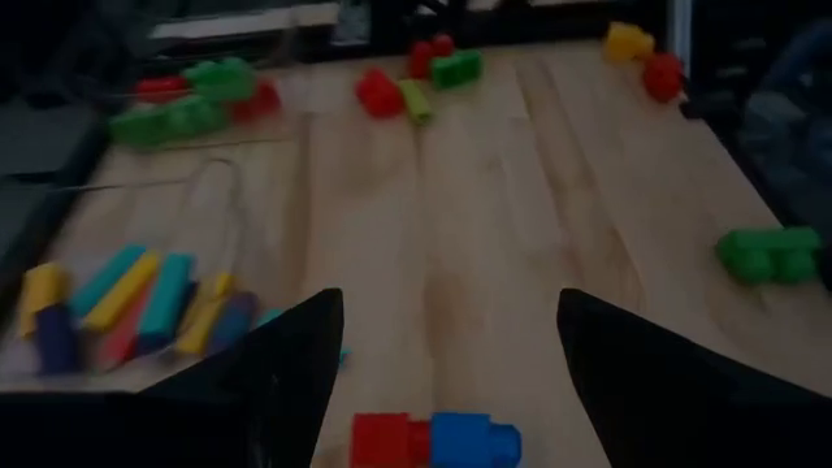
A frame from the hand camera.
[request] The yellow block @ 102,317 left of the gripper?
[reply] Yes
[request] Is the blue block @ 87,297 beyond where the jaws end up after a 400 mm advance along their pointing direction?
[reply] No
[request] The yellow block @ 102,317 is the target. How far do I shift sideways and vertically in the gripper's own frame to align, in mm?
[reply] Shift 280 mm left and 129 mm down.
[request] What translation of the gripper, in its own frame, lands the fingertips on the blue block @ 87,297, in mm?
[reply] Move 303 mm left, 119 mm down and 230 mm forward.
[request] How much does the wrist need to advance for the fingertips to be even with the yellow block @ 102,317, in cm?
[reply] Approximately 21.2 cm.
